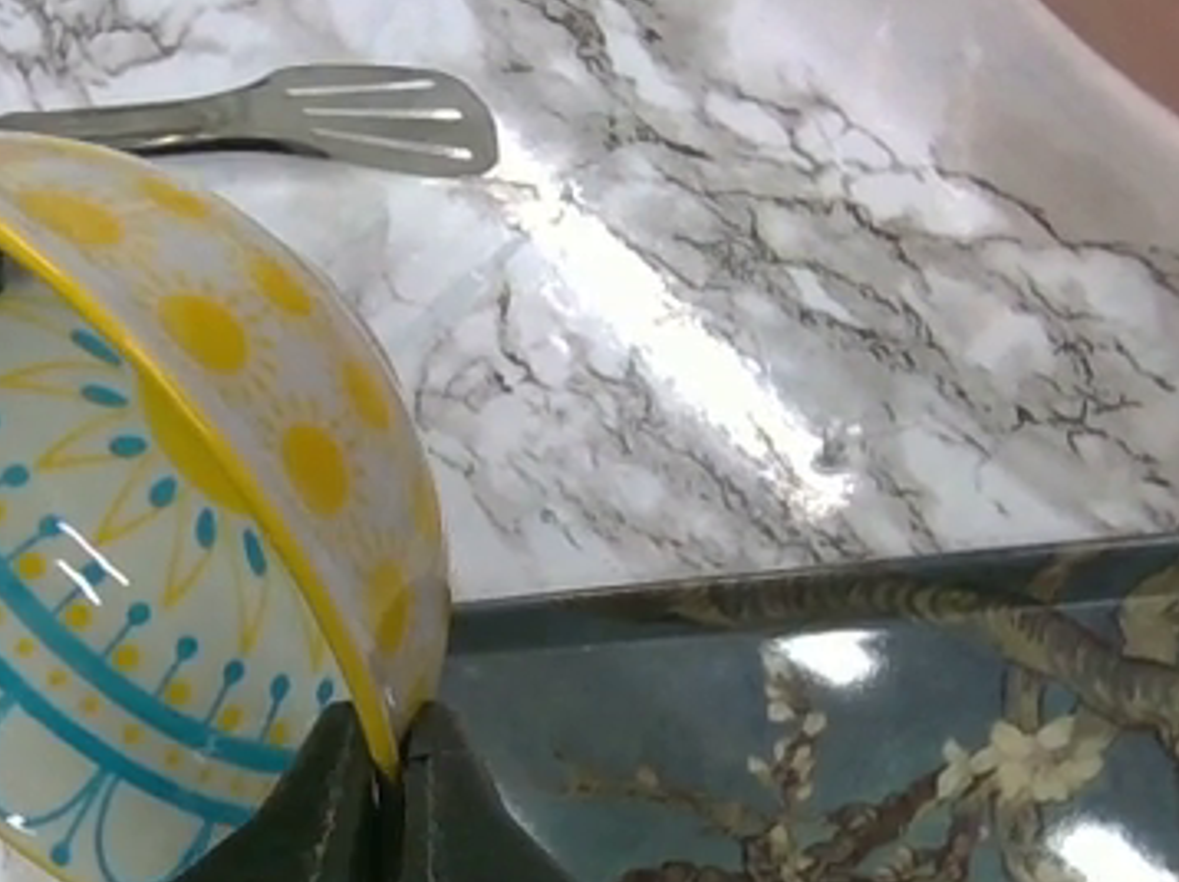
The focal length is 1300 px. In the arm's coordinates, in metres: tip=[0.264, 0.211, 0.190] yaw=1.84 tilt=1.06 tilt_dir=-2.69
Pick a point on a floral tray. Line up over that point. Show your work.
Floral tray: pixel (1124, 755)
Going straight down, the gripper lands at: (641, 755)
Gap right in the picture ≈ 0.104 m
Gap up in the picture ≈ -0.002 m
Picture right, in the arm's axes = (cos(yaw), sin(yaw)) = (cos(1.84), sin(1.84)) = (-0.266, 0.964)
Picture up, in the arm's axes = (-sin(yaw), cos(yaw)) = (-0.964, -0.266)
Move = gap right × picture right + gap up × picture up = 0.104 × (-0.266, 0.964) + (-0.002) × (-0.964, -0.266) = (-0.026, 0.101) m
New position = tip + move = (0.264, 0.211) + (-0.026, 0.101) = (0.238, 0.312) m
Distance to move = √((-0.026)² + 0.101²) = 0.104 m
Lined up to begin with (within 0.02 m)? 0.104 ≥ 0.02, so no
